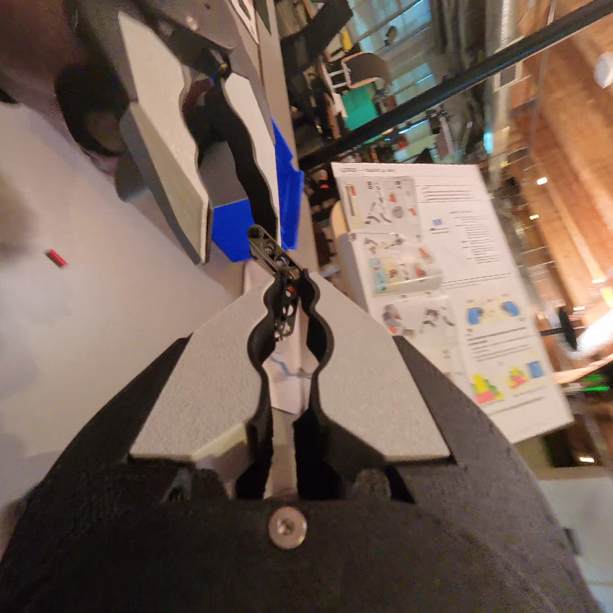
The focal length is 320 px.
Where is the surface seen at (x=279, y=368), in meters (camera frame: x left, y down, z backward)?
(0.045, 0.098, -0.513)

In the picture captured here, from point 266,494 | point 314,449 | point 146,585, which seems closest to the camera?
point 146,585

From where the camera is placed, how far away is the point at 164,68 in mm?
134

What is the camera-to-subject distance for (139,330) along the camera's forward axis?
0.301 metres

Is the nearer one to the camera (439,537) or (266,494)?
(439,537)

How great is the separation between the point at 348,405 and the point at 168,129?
127 millimetres

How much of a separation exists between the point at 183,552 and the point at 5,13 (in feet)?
0.758

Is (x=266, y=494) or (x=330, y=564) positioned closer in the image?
(x=330, y=564)

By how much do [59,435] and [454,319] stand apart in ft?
1.515

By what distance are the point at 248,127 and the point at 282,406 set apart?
40.7cm

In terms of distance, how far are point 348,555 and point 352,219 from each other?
17.51 inches

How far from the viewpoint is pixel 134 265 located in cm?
31.7

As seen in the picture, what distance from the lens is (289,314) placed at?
140 millimetres

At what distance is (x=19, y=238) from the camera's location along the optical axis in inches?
9.00

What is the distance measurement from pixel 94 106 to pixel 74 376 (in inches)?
7.59

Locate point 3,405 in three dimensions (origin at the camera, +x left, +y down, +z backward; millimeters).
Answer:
(193, 63, -195)

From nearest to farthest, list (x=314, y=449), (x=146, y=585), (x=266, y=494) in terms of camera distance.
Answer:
(x=146, y=585) < (x=266, y=494) < (x=314, y=449)

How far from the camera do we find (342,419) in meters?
0.071

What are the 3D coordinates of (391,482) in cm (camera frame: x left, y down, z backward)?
(-1.6, 3.3, -6.2)

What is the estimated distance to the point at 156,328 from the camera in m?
0.320

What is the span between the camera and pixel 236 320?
9.9cm

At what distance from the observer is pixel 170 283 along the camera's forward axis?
35.4 cm

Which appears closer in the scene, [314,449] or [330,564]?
[330,564]
